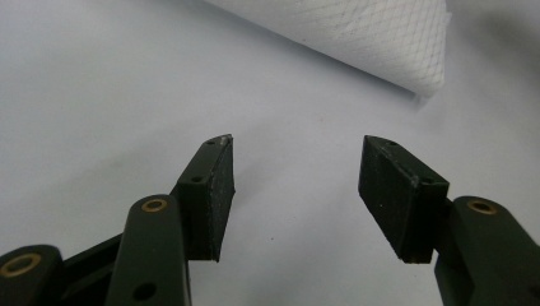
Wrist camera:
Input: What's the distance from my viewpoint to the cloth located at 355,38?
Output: 16.7 centimeters.
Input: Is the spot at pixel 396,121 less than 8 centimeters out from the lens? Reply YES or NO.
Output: NO.
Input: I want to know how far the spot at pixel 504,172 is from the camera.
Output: 19.9 centimeters.
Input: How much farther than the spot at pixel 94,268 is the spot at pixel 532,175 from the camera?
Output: 14.3 centimeters.
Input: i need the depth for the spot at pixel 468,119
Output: 20.7 centimeters.
